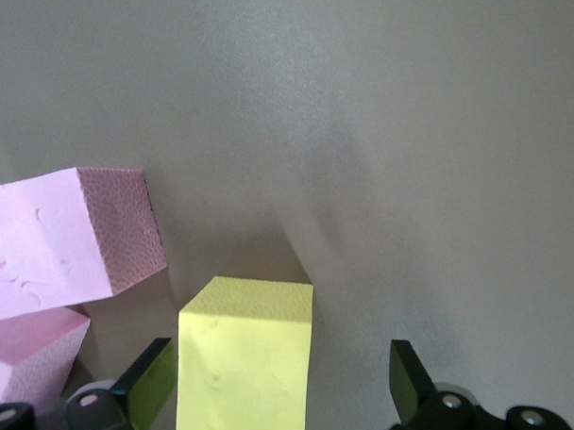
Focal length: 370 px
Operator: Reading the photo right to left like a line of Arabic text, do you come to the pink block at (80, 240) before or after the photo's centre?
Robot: After.
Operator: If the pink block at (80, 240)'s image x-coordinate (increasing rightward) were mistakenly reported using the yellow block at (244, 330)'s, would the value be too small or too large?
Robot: Too large.
